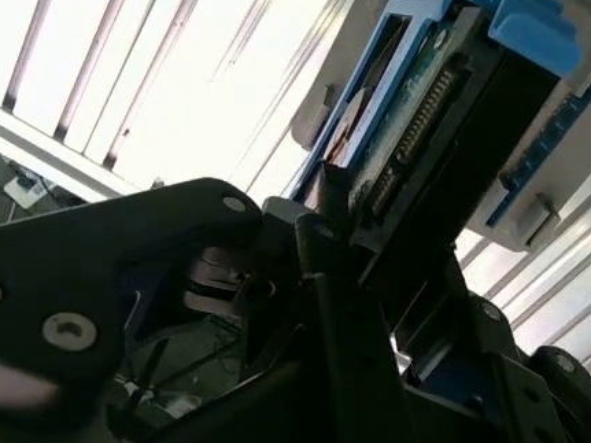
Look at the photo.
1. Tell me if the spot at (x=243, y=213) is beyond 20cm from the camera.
no
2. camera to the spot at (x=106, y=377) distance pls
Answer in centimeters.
6.8cm, roughly.
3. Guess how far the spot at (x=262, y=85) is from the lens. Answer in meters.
Roughly 0.394m from the viewpoint.
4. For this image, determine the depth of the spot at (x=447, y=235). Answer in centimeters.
Looks like 11.6cm.
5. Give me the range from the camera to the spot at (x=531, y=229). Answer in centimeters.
The spot at (x=531, y=229) sits about 38.7cm away.
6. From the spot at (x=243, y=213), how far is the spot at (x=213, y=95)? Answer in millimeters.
309mm
